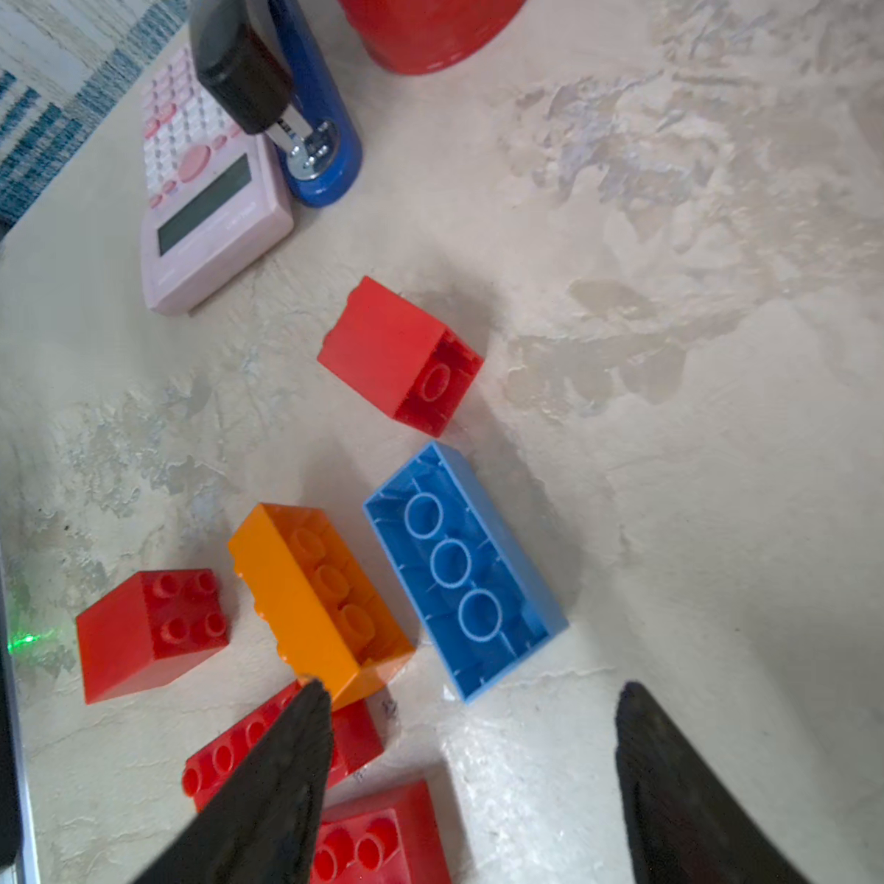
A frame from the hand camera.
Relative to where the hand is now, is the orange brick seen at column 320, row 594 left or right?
left
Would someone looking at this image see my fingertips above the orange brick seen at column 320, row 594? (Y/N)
N
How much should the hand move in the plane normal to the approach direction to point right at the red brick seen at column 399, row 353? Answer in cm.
2.4 cm left, 4.0 cm up
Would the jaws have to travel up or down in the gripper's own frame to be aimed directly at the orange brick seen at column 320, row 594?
down
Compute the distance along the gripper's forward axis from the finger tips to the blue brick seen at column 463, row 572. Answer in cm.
around 5.8 cm
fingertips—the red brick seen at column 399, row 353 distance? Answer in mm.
around 101 mm
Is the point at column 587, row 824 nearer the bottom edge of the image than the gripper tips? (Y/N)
Y
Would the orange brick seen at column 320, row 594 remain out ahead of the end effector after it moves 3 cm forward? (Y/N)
Y
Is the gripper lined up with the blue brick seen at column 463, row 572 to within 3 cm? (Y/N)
Y
